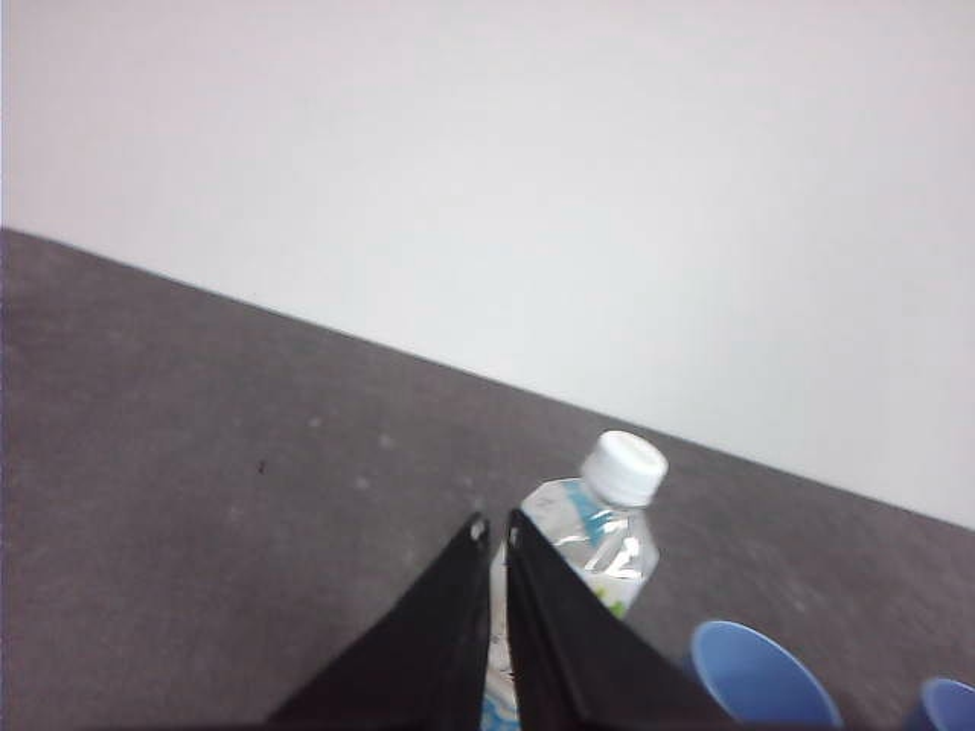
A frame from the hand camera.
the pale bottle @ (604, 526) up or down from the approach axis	Down.
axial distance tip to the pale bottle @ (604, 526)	5.4 inches.
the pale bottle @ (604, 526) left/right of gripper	Right.
